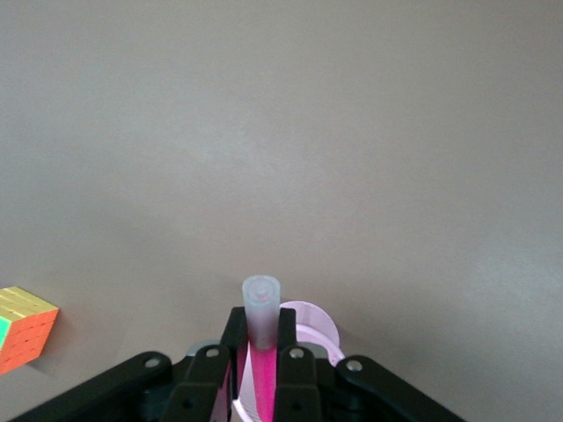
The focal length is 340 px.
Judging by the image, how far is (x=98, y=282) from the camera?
36.9 cm

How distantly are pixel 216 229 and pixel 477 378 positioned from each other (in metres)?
0.296

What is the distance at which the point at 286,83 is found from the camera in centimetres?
35.6

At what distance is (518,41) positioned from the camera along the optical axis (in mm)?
333

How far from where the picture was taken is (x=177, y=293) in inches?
14.16

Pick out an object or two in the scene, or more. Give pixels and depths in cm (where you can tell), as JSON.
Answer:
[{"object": "colour cube", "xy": [24, 327], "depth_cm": 33.4}, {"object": "pink marker", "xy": [264, 381], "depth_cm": 16.4}, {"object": "pink cup", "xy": [317, 329]}]

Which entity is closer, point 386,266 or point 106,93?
point 386,266

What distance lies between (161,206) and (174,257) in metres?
0.056

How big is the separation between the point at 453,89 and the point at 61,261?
454mm

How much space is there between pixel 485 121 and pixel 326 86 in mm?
160

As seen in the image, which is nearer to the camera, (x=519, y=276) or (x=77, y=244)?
(x=519, y=276)

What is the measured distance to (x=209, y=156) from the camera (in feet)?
1.186

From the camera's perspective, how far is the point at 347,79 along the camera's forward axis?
0.349 m

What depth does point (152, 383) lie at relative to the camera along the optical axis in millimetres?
104

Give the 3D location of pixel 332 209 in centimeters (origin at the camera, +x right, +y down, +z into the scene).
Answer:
(5.0, -0.5, 34.6)

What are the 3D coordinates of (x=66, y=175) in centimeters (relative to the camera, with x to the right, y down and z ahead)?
(-24.3, -4.4, 37.8)

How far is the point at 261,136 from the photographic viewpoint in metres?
0.357
